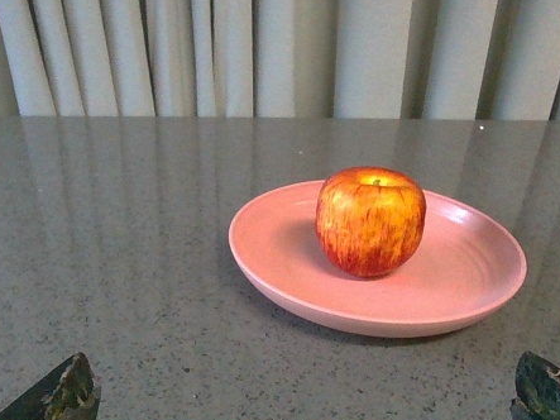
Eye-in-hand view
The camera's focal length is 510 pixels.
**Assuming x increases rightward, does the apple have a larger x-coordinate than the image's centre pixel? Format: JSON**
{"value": "yes"}

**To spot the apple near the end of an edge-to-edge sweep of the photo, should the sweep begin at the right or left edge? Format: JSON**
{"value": "left"}

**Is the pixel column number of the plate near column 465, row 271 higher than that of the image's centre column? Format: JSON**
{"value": "yes"}

